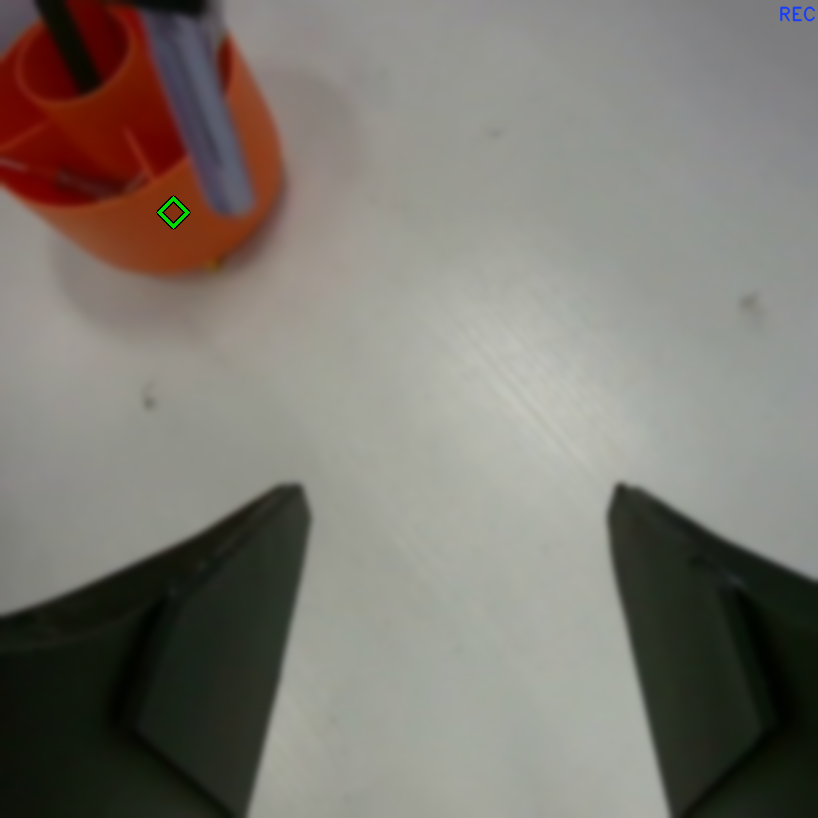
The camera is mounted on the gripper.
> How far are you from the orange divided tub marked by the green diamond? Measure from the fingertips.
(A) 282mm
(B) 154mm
(A)
